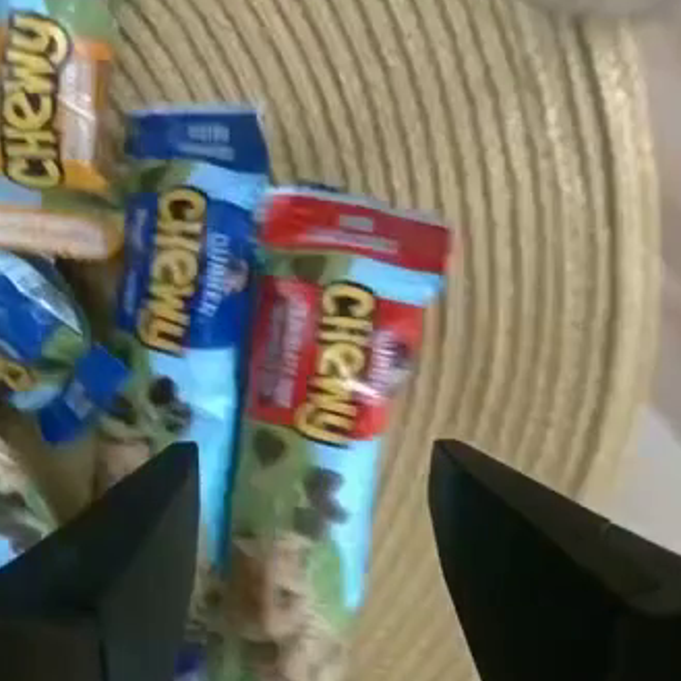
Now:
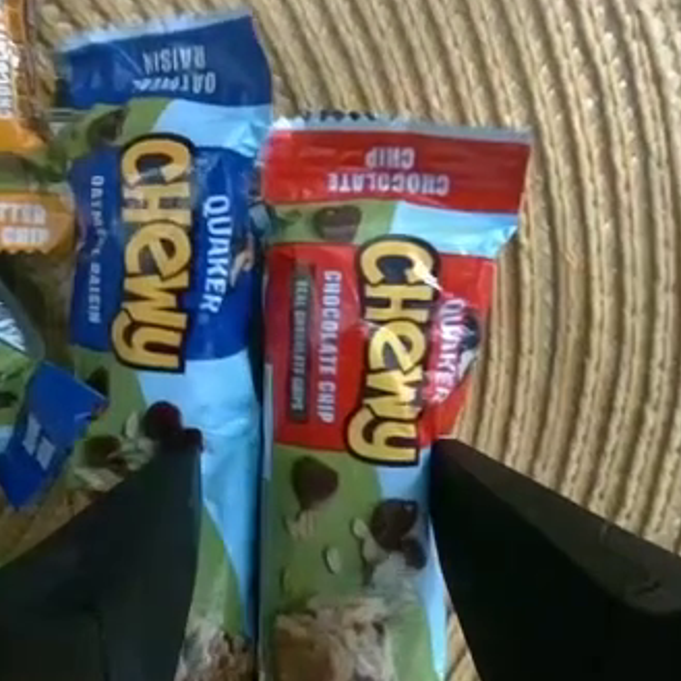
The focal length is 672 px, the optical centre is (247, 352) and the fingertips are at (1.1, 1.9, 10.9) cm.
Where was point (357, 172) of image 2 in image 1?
[331, 234]
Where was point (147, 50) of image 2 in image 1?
[191, 124]
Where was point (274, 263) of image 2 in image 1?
[262, 290]
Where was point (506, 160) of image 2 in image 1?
[438, 237]
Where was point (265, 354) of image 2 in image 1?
[248, 354]
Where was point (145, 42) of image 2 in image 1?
[190, 118]
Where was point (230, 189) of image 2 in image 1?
[230, 231]
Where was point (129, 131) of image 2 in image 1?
[168, 181]
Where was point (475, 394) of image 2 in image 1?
[404, 403]
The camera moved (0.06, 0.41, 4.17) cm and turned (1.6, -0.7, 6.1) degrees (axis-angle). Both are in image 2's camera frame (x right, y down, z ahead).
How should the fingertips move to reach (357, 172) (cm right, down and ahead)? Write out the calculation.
Match in image 1: (331, 234)
Lens distortion: small
With the camera's turn undone = (331, 234) rotated by (-1.6, 0.7, -6.1) degrees = (327, 244)
Parallax in y = 244 - 172 = 72 px
Pixels from centre = 244 - 352 = -108 px
Depth = (focal length × move down - pixels from centre × move ahead) / parallax = (672 × 0.41 - (-108) × 4.17) / 72 = (275.52 - (-450.36)) / 72 = 725.88 / 72 = 10.1 cm
Right of the camera = (x - centre x) × depth / focal length = (357 - 247) × 10.1 / 672 = 1.7 cm
Down from the camera = (y - centre y) × depth / focal length = (172 - 352) × 10.1 / 672 = -2.7 cm
Offset = (right, down, depth) - fingertips = (1.7, -2.7, 10.1) - (1.1, 1.9, 10.9) = (0.6, -4.6, -0.8) cm
Between the fingers? no
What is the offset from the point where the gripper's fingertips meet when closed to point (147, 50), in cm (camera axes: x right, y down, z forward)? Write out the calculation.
Match in image 1: (191, 124)
Lens distortion: small
With the camera's turn undone = (191, 124) rotated by (-1.6, 0.7, -6.1) degrees = (177, 152)
Parallax in y = 152 - 50 = 102 px
Pixels from centre = 152 - 352 = -200 px
Depth = (focal length × move down - pixels from centre × move ahead) / parallax = (672 × 0.41 - (-200) × 4.17) / 102 = (275.52 - (-834)) / 102 = 1109.52 / 102 = 10.9 cm
Right of the camera = (x - centre x) × depth / focal length = (147 - 247) × 10.9 / 672 = -1.6 cm
Down from the camera = (y - centre y) × depth / focal length = (50 - 352) × 10.9 / 672 = -4.9 cm
Offset = (right, down, depth) - fingertips = (-1.6, -4.9, 10.9) - (1.1, 1.9, 10.9) = (-2.7, -6.8, 0.0) cm
Between the fingers? no
